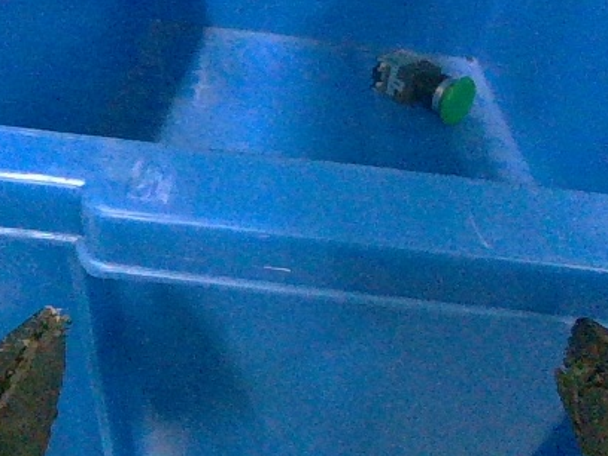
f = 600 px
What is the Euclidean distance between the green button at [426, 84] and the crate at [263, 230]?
About 40.3 cm.
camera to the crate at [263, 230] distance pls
Maybe 10.0 cm.
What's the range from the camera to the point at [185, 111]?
44.4 cm, roughly.
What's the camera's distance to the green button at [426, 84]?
Roughly 47.2 cm.
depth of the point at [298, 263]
Roughly 10.3 cm.
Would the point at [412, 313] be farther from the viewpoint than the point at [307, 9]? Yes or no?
No
